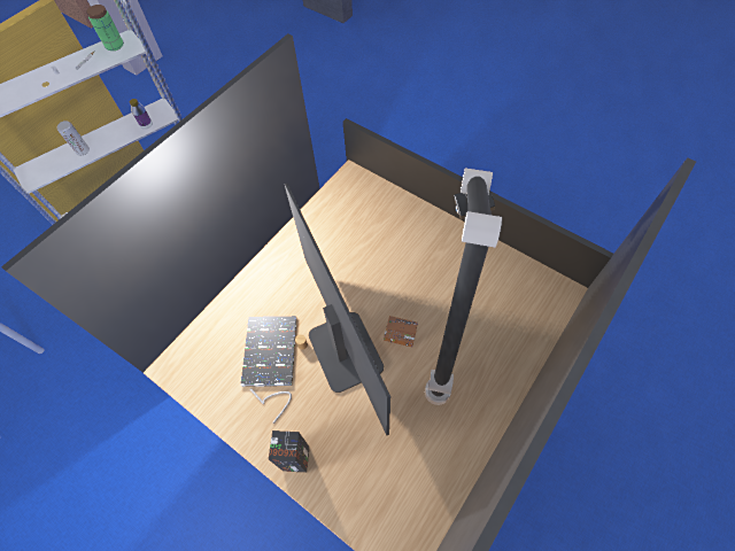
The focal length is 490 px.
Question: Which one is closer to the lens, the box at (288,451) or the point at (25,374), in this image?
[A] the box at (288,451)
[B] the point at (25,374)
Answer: A

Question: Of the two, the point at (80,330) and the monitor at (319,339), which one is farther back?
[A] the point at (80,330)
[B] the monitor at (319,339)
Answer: A

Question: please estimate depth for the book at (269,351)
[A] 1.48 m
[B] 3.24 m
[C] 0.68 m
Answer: A

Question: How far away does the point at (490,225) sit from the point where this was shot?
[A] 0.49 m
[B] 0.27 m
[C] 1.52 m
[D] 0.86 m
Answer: D

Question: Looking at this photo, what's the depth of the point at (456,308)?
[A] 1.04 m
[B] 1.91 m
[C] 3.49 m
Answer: A

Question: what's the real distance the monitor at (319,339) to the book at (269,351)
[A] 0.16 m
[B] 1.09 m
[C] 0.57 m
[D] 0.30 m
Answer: A

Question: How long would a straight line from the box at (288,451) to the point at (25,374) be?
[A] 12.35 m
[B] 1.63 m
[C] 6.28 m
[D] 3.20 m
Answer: B

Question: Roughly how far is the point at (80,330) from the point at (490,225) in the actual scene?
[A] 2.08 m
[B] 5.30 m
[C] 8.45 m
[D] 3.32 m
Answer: A

